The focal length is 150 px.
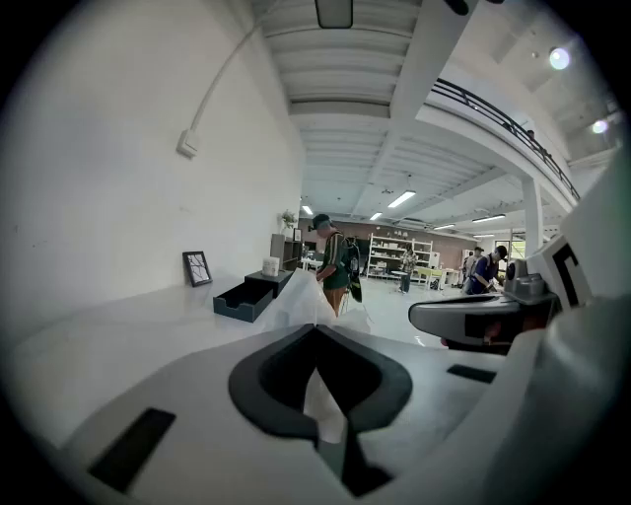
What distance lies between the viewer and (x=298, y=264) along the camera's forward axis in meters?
2.12

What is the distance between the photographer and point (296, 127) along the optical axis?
1648 mm

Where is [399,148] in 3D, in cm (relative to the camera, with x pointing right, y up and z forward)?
(136.0, 167.4, 191.4)

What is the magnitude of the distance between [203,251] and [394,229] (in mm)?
4995

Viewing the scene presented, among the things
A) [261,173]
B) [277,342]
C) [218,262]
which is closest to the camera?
[277,342]

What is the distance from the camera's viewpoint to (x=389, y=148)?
181.5 centimetres

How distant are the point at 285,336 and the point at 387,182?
3.91 metres

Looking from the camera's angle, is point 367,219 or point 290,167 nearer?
point 290,167

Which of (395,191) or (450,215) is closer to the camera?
(395,191)

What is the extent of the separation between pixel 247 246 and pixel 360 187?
136.65 inches

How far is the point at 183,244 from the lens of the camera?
0.50 meters

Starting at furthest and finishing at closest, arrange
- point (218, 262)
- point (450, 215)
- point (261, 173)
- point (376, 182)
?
point (450, 215), point (376, 182), point (261, 173), point (218, 262)

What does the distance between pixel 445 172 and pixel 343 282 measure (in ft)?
9.71

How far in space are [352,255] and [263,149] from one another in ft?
4.42

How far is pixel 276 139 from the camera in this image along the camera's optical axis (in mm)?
1176

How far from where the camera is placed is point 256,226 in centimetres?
111.3

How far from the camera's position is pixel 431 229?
4.26 meters

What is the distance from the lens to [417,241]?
4.40 meters

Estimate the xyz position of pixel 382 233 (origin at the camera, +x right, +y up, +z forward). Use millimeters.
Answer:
(2153, 625, 4524)

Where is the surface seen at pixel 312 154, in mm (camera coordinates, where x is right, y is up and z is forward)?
(-53, 1843, 2494)

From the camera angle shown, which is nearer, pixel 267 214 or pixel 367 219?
pixel 267 214

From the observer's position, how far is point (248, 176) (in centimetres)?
89.6

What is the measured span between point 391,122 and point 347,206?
325.1 centimetres
